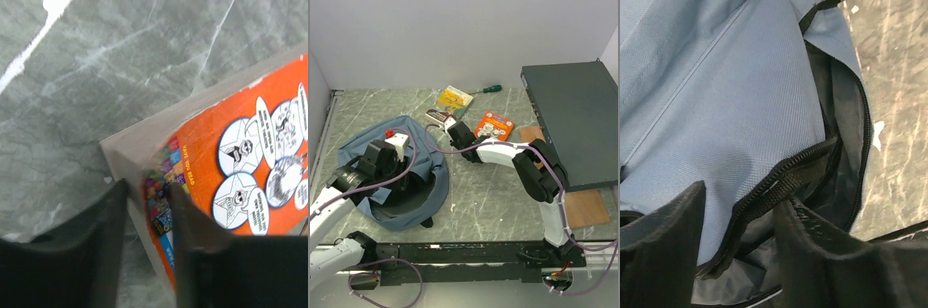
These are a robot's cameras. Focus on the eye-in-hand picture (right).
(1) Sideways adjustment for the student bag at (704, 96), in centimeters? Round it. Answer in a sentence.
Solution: Lining my fingers up with the student bag at (704, 96) takes a sideways move of 3 centimeters left.
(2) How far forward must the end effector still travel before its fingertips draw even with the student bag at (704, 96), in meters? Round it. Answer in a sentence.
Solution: The axial distance from the jaws to the student bag at (704, 96) is 0.10 meters.
